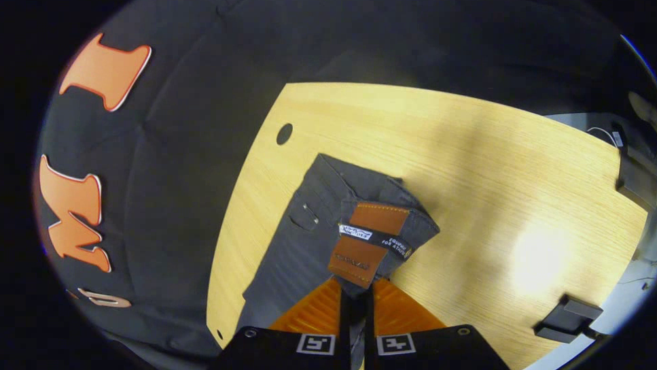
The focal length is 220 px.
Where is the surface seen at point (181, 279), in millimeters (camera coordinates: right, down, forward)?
(-510, 353, 546)

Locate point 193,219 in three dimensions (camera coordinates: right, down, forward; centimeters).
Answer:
(-37.7, 10.5, 51.5)

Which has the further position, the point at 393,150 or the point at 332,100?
the point at 332,100

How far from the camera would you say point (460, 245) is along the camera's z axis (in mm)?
184

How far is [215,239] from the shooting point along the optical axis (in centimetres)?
58.8

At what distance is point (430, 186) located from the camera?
0.23 m

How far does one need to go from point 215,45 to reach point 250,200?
41.9 cm

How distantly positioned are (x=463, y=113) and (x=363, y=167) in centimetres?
15.7

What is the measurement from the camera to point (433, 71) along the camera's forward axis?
55.7cm

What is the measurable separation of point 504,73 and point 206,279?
53.53 inches

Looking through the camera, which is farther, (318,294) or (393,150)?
(393,150)

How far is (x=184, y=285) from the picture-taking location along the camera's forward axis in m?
0.56

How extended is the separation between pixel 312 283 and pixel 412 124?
290mm

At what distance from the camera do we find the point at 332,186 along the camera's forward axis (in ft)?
1.04

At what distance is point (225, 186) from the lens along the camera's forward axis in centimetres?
54.9

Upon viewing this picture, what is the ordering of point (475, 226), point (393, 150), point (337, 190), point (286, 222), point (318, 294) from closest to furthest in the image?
point (318, 294)
point (475, 226)
point (393, 150)
point (337, 190)
point (286, 222)

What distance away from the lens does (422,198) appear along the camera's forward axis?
228 millimetres

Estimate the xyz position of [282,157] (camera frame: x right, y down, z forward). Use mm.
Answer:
(-95, -64, 439)

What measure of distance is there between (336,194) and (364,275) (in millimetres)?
201

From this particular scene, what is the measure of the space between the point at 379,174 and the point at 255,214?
305 millimetres

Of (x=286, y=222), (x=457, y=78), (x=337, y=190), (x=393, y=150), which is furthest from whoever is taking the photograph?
(x=457, y=78)

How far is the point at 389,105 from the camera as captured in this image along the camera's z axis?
0.970ft

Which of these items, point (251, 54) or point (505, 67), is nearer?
point (251, 54)
